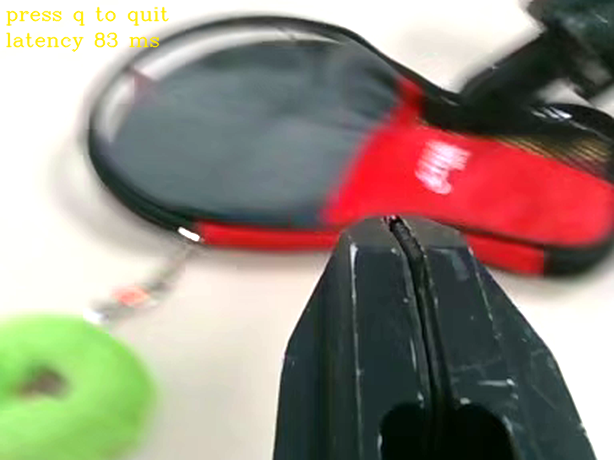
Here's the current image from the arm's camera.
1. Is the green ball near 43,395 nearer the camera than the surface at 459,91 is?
Yes.
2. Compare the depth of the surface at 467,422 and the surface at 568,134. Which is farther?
Of the surface at 467,422 and the surface at 568,134, the one farther from the camera is the surface at 568,134.
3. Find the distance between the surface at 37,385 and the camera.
Relative to the camera, the surface at 37,385 sits at a depth of 22.0 cm.
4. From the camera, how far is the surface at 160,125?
In this image, the depth of the surface at 160,125 is roughly 33.8 cm.
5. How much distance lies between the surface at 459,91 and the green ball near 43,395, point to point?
The Euclidean distance from the surface at 459,91 to the green ball near 43,395 measures 23.8 cm.
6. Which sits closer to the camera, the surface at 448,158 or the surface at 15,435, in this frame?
Of the surface at 448,158 and the surface at 15,435, nearest the camera position is the surface at 15,435.
